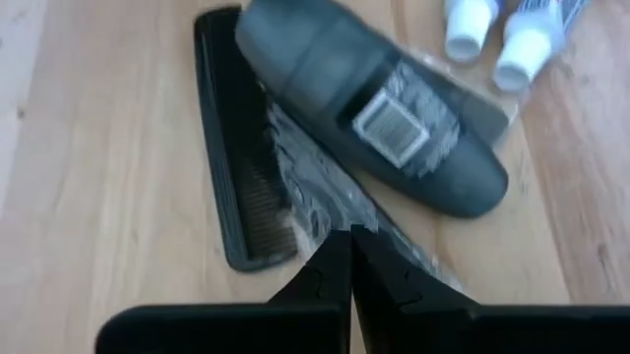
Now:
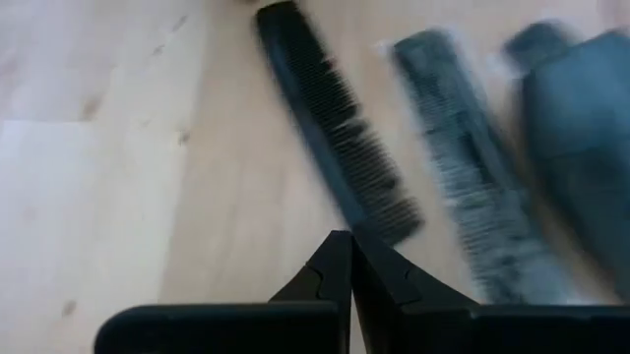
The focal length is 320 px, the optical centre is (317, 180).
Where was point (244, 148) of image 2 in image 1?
[71, 118]
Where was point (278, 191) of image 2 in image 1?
[99, 149]
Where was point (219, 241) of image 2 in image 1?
[46, 200]
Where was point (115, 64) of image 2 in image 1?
out of view
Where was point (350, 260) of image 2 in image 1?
on the gripper
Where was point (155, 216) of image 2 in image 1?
out of view
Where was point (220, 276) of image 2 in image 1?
[46, 231]
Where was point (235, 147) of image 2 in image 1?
[63, 119]
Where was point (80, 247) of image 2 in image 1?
out of view
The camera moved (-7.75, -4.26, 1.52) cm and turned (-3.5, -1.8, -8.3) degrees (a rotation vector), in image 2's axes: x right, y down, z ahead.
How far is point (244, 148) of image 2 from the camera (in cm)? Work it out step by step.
Same point in image 1: (71, 118)
Lens distortion: small
Corrected for the turn = (71, 118) rotated by (3.5, 1.8, 8.3) degrees = (95, 65)
Disparity in x = 95 - 244 = -149 px
Pixels from centre = 95 - 317 = -222 px
Depth = (focal length * move right - pixels from centre * move ahead) / disparity = (320 * (-7.75) - (-222) * 1.52) / (-149) = (-2480 - (-337.44)) / (-149) = -2142.56 / (-149) = 14.4 cm
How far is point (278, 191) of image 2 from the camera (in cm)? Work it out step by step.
Same point in image 1: (99, 149)
Lens distortion: small
Corrected for the turn = (99, 149) rotated by (3.5, 1.8, 8.3) degrees = (119, 100)
Disparity in x = 119 - 278 = -159 px
Pixels from centre = 119 - 317 = -198 px
Depth = (focal length * move right - pixels from centre * move ahead) / disparity = (320 * (-7.75) - (-198) * 1.52) / (-159) = (-2480 - (-300.96)) / (-159) = -2179.04 / (-159) = 13.7 cm
